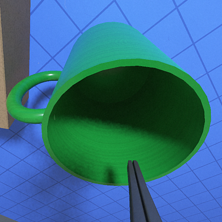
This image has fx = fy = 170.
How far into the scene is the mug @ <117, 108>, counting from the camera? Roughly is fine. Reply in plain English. Judging by eye, the mug @ <117, 108> is 20 cm from the camera.
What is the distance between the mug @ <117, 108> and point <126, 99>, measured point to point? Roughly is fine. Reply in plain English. The distance separating the mug @ <117, 108> and point <126, 99> is roughly 2 cm.
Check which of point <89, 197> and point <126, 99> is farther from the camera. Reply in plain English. Of point <89, 197> and point <126, 99>, the one farther from the camera is point <89, 197>.
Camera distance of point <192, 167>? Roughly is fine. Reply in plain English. Point <192, 167> sits 30 cm from the camera.
